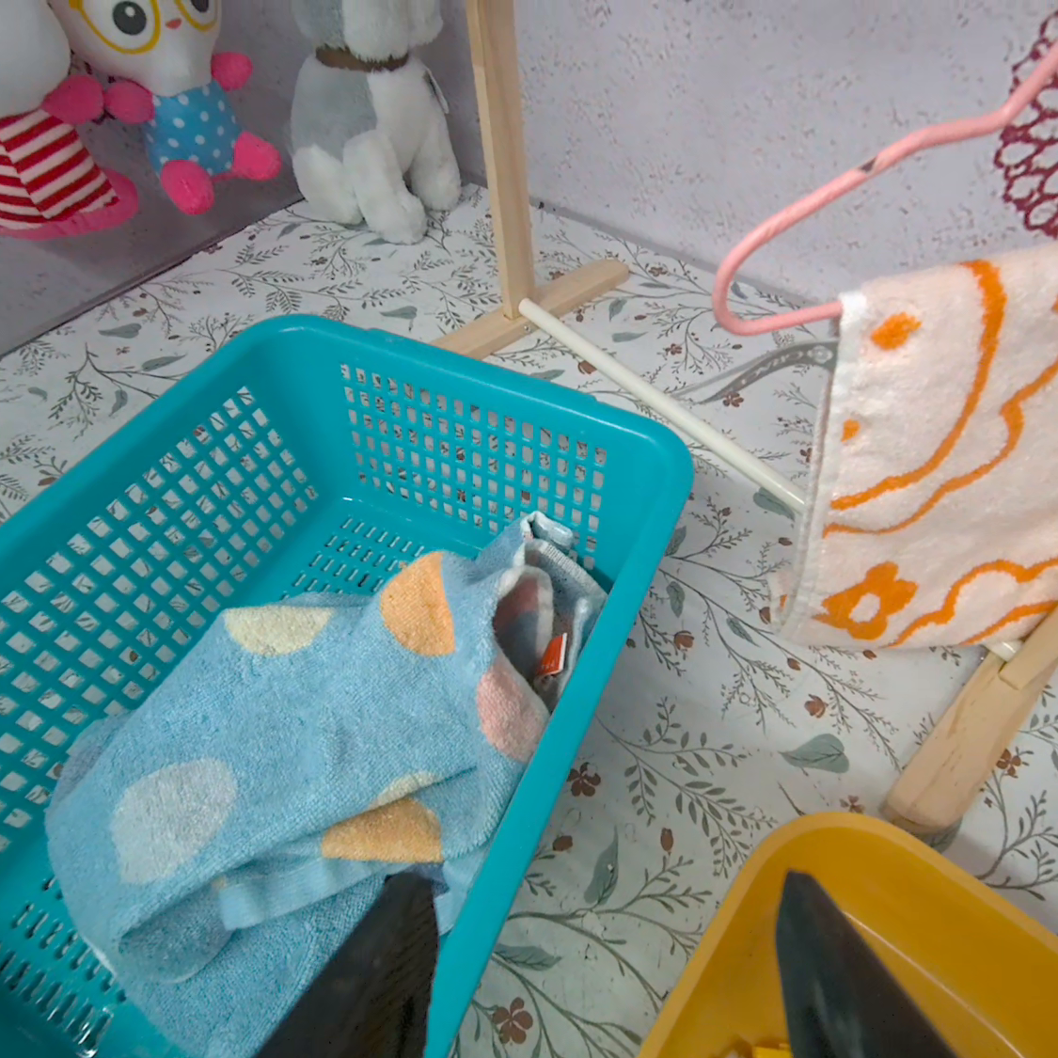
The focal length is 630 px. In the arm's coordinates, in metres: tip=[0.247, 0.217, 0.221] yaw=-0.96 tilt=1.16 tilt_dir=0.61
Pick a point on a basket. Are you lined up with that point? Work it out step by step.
Basket: at (465, 373)
Going straight down, the gripper lands at: (614, 1043)
Gap right in the picture ≈ -0.077 m
Gap up in the picture ≈ 0.260 m
Picture right, in the arm's axes = (cos(yaw), sin(yaw)) = (cos(-0.96), sin(-0.96)) = (0.574, -0.819)
Picture up, in the arm's axes = (-sin(yaw), cos(yaw)) = (0.819, 0.574)
Move = gap right · picture right + gap up · picture up = -0.077 · (0.574, -0.819) + 0.260 · (0.819, 0.574) = (0.169, 0.212) m
New position = tip + move = (0.247, 0.217) + (0.169, 0.212) = (0.416, 0.429) m
Length of the move = √(0.169² + 0.212²) = 0.271 m
Lined up (within 0.02 m)? 0.271 ≥ 0.02, so no
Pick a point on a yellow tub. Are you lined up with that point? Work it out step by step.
Yellow tub: at (1027, 986)
Going straight down, the gripper lands at: (614, 1043)
Gap right in the picture ≈ 0.155 m
Gap up in the picture ≈ 0.014 m
Picture right, in the arm's axes = (cos(yaw), sin(yaw)) = (cos(-0.96), sin(-0.96)) = (0.574, -0.819)
Picture up, in the arm's axes = (-sin(yaw), cos(yaw)) = (0.819, 0.574)
Move = gap right · picture right + gap up · picture up = 0.155 · (0.574, -0.819) + 0.014 · (0.819, 0.574) = (0.100, -0.119) m
New position = tip + move = (0.247, 0.217) + (0.100, -0.119) = (0.347, 0.098) m
Length of the move = √(0.100² + (-0.119)²) = 0.155 m
Lined up (within 0.02 m)? 0.155 ≥ 0.02, so no
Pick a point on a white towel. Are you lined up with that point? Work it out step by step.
White towel: at (1027, 412)
Going straight down, the gripper lands at: (614, 1043)
Gap right in the picture ≈ 0.150 m
Gap up in the picture ≈ 0.158 m
Picture right, in the arm's axes = (cos(yaw), sin(yaw)) = (cos(-0.96), sin(-0.96)) = (0.574, -0.819)
Picture up, in the arm's axes = (-sin(yaw), cos(yaw)) = (0.819, 0.574)
Move = gap right · picture right + gap up · picture up = 0.150 · (0.574, -0.819) + 0.158 · (0.819, 0.574) = (0.216, -0.032) m
New position = tip + move = (0.247, 0.217) + (0.216, -0.032) = (0.463, 0.185) m
Length of the move = √(0.216² + (-0.032)²) = 0.218 m
Lined up (within 0.02 m)? 0.218 ≥ 0.02, so no
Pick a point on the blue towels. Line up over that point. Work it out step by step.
Blue towels: at (293, 743)
Going straight down, the gripper lands at: (614, 1043)
Gap right in the picture ≈ -0.127 m
Gap up in the picture ≈ 0.084 m
Picture right, in the arm's axes = (cos(yaw), sin(yaw)) = (cos(-0.96), sin(-0.96)) = (0.574, -0.819)
Picture up, in the arm's axes = (-sin(yaw), cos(yaw)) = (0.819, 0.574)
Move = gap right · picture right + gap up · picture up = -0.127 · (0.574, -0.819) + 0.084 · (0.819, 0.574) = (-0.004, 0.152) m
New position = tip + move = (0.247, 0.217) + (-0.004, 0.152) = (0.243, 0.369) m
Length of the move = √((-0.004)² + 0.152²) = 0.152 m
Lined up already (within 0.02 m)? 0.152 ≥ 0.02, so no
